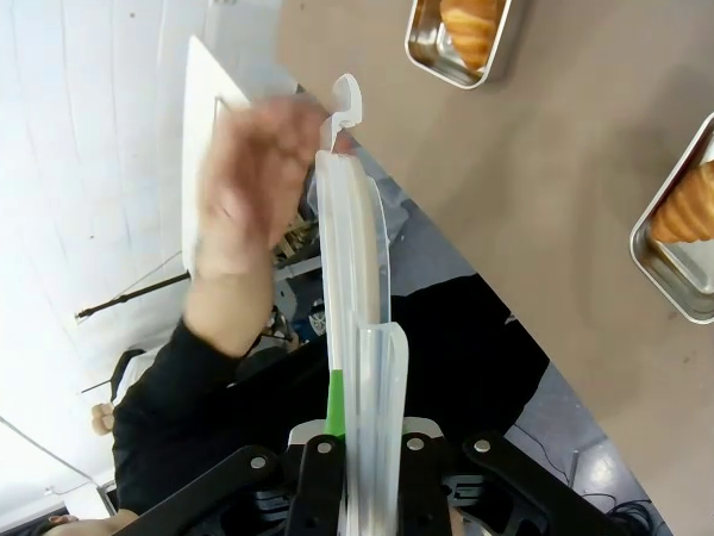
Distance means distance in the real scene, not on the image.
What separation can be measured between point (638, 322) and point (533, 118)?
0.268 metres

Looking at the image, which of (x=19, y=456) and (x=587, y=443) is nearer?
(x=587, y=443)

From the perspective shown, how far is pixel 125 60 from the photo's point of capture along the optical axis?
128.4 centimetres

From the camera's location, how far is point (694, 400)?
38.4cm

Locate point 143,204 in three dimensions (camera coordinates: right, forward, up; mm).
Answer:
(-1005, 1849, 304)

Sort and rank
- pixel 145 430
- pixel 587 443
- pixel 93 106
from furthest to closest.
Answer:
pixel 587 443, pixel 93 106, pixel 145 430

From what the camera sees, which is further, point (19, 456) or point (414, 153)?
point (19, 456)

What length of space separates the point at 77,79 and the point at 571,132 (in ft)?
5.110

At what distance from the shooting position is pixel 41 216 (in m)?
1.509

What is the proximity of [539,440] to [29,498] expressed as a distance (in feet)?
16.808

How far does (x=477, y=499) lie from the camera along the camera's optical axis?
3.88 inches

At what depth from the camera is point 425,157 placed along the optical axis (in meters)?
0.603

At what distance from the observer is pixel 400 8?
0.532 metres

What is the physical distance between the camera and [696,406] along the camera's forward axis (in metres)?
0.383

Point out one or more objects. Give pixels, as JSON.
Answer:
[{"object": "lid", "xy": [354, 262]}]

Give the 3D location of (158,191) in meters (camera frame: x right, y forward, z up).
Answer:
(-0.926, 1.854, 0.363)

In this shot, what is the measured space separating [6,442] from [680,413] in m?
4.010

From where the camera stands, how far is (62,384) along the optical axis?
2383 mm
